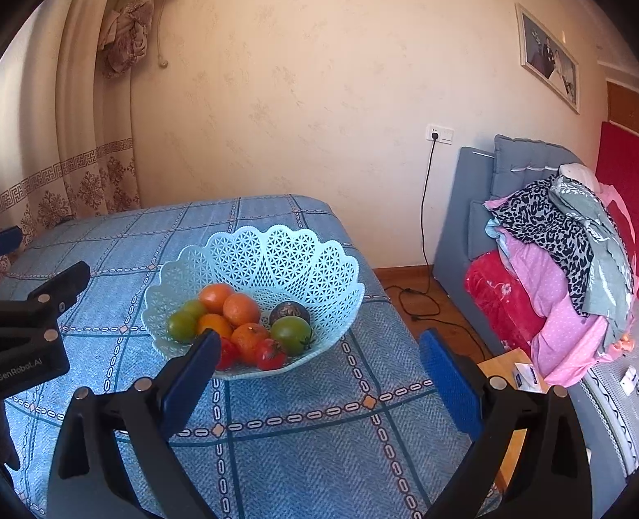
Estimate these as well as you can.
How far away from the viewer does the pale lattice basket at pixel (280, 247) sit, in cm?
approx. 31.7 centimetres
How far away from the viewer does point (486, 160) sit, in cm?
approx. 112.0 centimetres
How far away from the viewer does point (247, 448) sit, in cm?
approx. 14.1 centimetres
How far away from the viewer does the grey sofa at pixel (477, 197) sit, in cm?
approx. 119.4 centimetres
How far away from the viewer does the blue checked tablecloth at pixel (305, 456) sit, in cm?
approx. 14.0 centimetres
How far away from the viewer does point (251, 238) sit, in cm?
approx. 31.7 centimetres
